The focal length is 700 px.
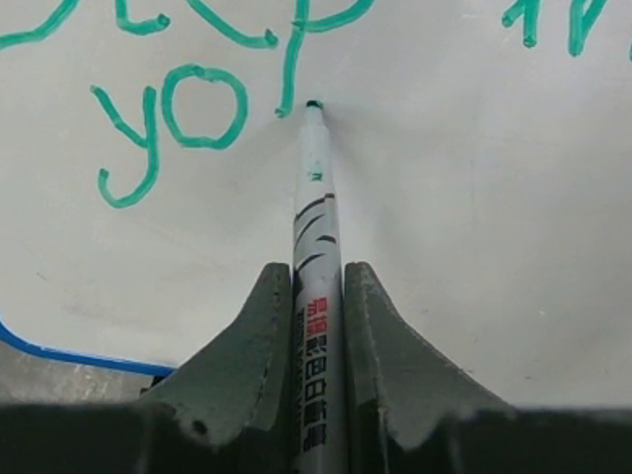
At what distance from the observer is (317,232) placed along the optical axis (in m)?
0.146

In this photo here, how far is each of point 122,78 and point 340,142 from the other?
59mm

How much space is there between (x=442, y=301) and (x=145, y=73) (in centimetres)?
11.1

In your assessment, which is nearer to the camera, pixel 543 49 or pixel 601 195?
pixel 543 49

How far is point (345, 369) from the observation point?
0.091 m

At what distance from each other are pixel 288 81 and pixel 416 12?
37 mm

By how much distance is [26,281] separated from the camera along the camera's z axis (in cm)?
24.3

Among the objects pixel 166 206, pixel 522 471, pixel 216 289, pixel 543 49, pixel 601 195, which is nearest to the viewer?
pixel 522 471

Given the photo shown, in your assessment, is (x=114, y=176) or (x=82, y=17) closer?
(x=82, y=17)

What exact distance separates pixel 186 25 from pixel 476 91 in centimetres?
7.3

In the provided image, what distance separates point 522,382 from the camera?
0.791 ft

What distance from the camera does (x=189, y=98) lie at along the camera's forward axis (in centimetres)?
18.3

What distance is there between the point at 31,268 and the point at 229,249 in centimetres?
7.2

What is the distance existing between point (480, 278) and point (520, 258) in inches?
0.55

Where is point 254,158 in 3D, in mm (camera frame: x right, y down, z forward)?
(-17, -22, 193)

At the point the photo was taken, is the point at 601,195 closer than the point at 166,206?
Yes

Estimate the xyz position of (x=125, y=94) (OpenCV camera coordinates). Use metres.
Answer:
(-0.050, -0.038, 0.185)

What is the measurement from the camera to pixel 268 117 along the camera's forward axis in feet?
0.600

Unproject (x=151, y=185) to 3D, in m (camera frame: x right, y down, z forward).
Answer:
(-0.048, -0.015, 0.205)

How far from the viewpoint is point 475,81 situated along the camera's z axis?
0.168 metres

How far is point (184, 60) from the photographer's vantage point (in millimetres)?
175

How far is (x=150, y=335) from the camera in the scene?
0.829 ft

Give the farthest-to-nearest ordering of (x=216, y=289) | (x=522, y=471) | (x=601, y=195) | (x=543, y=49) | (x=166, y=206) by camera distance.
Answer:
(x=216, y=289)
(x=166, y=206)
(x=601, y=195)
(x=543, y=49)
(x=522, y=471)
